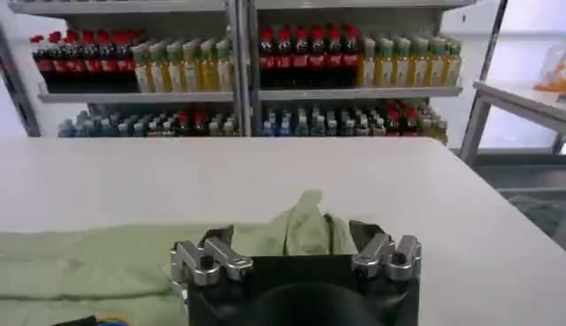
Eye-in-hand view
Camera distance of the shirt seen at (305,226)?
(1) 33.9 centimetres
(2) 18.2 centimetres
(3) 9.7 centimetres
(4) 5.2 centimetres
(1)
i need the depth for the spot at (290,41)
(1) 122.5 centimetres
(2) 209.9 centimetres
(1)
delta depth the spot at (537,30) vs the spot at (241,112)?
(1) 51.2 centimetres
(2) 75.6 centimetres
(1)
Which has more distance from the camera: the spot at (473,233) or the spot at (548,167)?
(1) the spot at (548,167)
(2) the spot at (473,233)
(1)
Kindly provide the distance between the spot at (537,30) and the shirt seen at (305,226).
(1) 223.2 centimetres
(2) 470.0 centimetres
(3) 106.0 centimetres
(1)
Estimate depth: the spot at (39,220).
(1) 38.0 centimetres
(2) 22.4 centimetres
(1)
